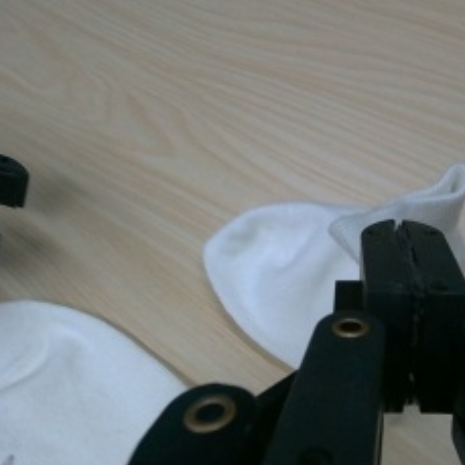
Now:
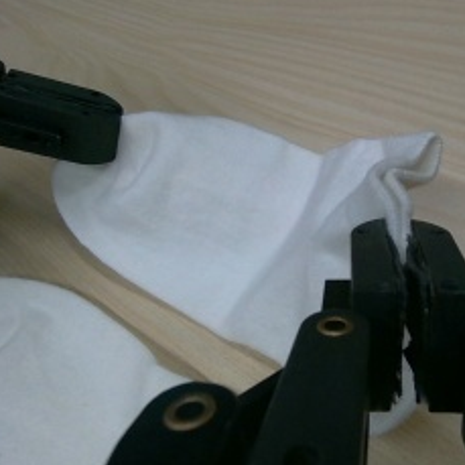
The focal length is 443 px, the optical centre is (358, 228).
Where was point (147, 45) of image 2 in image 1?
[168, 76]
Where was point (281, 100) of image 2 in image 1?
[302, 154]
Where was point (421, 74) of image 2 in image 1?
[430, 147]
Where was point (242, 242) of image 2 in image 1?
[270, 290]
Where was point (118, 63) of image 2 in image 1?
[139, 91]
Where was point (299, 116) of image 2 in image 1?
[319, 172]
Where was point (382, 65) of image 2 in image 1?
[396, 133]
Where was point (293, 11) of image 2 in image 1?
[313, 65]
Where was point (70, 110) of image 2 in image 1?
moved
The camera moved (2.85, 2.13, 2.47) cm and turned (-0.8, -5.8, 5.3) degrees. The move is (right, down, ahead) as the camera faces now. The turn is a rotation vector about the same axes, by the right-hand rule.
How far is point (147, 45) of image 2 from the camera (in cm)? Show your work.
Same point in image 1: (168, 76)
Lens distortion: small
Corrected for the turn = (168, 76) rotated by (0.8, 5.8, -5.3) degrees = (205, 91)
Parallax in x = 205 - 147 = 58 px
Pixels from centre = 205 - 358 = -153 px
Depth = (focal length × move right - pixels from centre × move ahead) / parallax = (443 × 2.85 - (-153) × 2.47) / 58 = (1262.55 - (-377.91)) / 58 = 1640.46 / 58 = 28.3 cm
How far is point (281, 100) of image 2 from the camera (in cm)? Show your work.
Same point in image 1: (302, 154)
Lens distortion: small
Corrected for the turn = (302, 154) rotated by (0.8, 5.8, -5.3) degrees = (340, 152)
Parallax in x = 340 - 281 = 59 px
Pixels from centre = 340 - 358 = -18 px
Depth = (focal length × move right - pixels from centre × move ahead) / parallax = (443 × 2.85 - (-18) × 2.47) / 59 = (1262.55 - (-44.46)) / 59 = 1307.01 / 59 = 22.2 cm
